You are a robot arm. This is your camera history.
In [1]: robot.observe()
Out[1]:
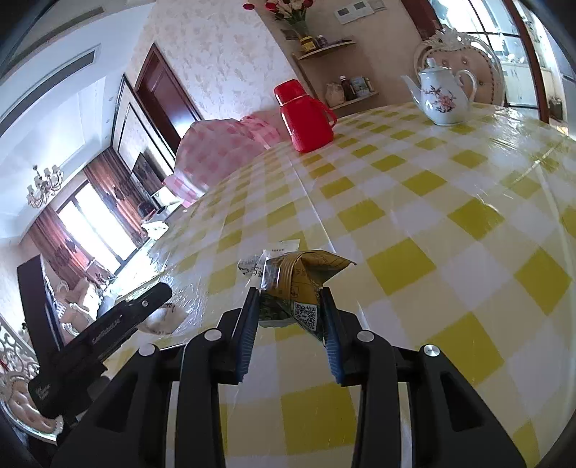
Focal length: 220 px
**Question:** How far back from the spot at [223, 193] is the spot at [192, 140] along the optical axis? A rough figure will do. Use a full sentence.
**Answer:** Taking the spot at [223, 193] as the reference, the spot at [192, 140] is farther away by 44 cm.

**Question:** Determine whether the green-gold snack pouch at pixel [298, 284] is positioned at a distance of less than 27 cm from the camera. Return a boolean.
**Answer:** true

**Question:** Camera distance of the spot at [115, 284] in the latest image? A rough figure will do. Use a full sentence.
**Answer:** The range from the camera to the spot at [115, 284] in the latest image is 351 cm.

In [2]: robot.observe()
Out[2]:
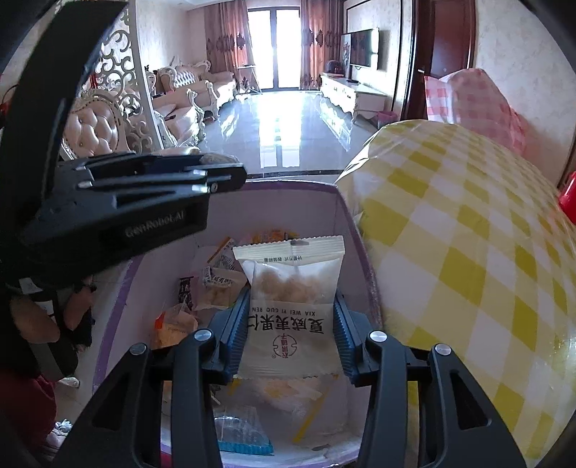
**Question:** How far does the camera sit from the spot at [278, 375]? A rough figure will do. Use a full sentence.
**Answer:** From where the picture was taken, the spot at [278, 375] is about 10 cm away.

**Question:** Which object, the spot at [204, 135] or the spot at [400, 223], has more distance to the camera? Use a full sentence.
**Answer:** Measured from the camera, the farther of the spot at [204, 135] and the spot at [400, 223] is the spot at [204, 135].

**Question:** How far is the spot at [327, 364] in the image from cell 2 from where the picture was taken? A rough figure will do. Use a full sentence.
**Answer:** Relative to the camera, the spot at [327, 364] in the image from cell 2 sits at a depth of 10 cm.

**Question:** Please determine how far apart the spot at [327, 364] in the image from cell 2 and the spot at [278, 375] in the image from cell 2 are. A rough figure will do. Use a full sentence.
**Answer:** As the crow flies, the spot at [327, 364] in the image from cell 2 to the spot at [278, 375] in the image from cell 2 is 3 cm.

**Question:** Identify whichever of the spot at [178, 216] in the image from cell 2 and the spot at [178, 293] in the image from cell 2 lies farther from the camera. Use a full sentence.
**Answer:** From the camera's viewpoint, the farther of the spot at [178, 216] in the image from cell 2 and the spot at [178, 293] in the image from cell 2 is the spot at [178, 293] in the image from cell 2.

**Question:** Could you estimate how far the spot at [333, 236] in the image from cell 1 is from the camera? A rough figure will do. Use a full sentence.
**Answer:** By my estimate, the spot at [333, 236] in the image from cell 1 is 29 cm from the camera.

